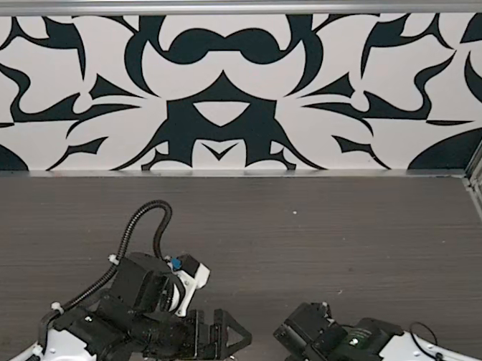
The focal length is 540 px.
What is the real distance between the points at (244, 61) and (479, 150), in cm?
59.8
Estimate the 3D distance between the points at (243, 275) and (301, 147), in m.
0.354
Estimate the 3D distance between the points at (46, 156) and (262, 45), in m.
0.545
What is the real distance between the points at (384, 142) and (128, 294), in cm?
82.1
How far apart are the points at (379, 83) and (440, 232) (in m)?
0.347
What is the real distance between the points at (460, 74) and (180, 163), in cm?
61.8
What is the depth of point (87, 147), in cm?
123.1
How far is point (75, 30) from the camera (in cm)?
101.7
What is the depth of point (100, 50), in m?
1.047
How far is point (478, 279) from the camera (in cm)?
107.1
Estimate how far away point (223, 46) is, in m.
1.046
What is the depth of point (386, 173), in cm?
129.3
